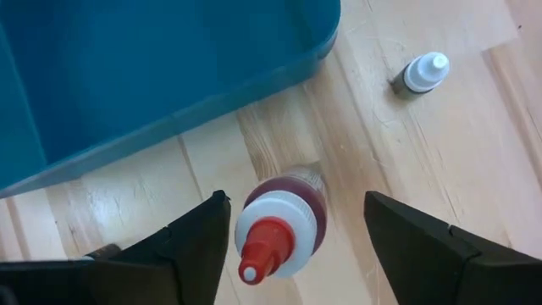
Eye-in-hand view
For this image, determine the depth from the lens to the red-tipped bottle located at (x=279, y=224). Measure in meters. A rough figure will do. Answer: It's about 0.08 meters away.
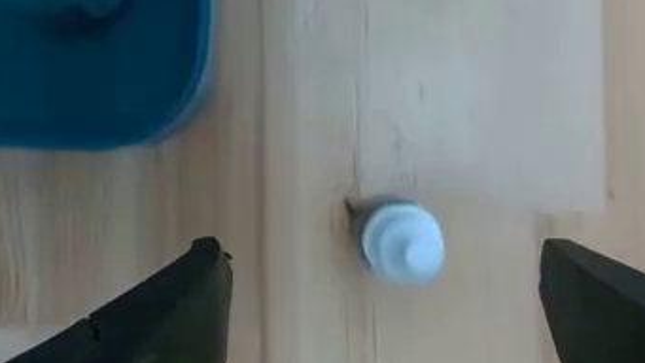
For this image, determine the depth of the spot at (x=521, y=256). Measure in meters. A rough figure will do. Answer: It's about 0.17 meters away.
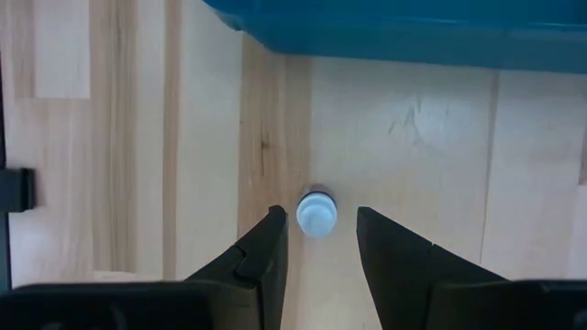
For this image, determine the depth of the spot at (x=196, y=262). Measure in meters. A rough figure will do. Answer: It's about 0.17 meters away.
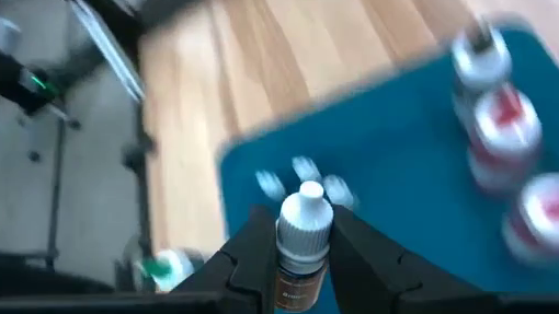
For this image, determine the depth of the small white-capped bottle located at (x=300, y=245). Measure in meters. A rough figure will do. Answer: It's about 0.09 meters away.
